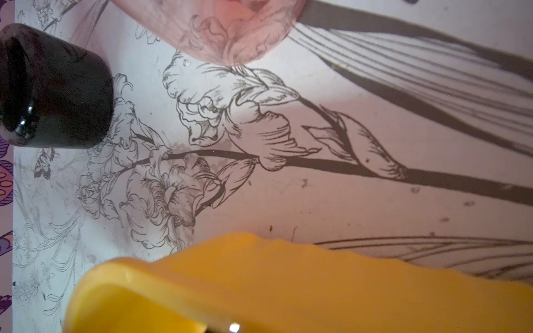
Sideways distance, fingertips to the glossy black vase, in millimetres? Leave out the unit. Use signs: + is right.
-159
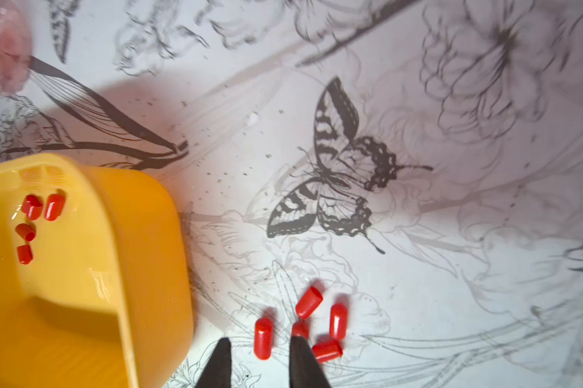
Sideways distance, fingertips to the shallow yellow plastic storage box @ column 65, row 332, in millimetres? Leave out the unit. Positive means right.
-198
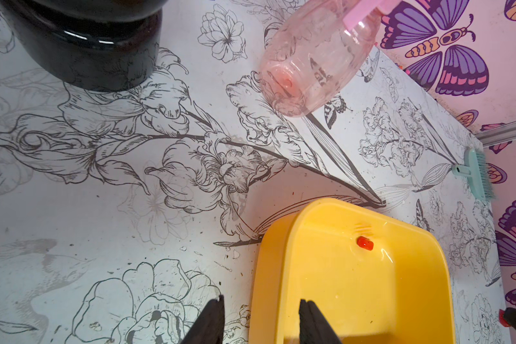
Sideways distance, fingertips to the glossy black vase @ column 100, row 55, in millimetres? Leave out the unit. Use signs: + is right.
-104
